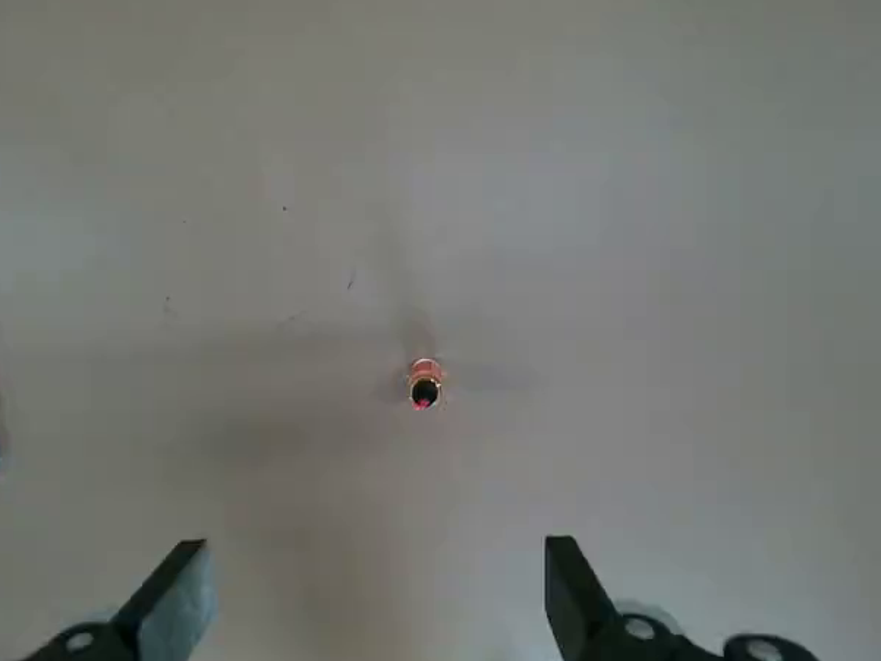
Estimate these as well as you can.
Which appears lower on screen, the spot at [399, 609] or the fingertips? The spot at [399, 609]
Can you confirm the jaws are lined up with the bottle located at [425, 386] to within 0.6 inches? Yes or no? No
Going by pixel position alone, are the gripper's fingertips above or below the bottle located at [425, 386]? Below
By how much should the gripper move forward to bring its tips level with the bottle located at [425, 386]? 38.2 centimeters
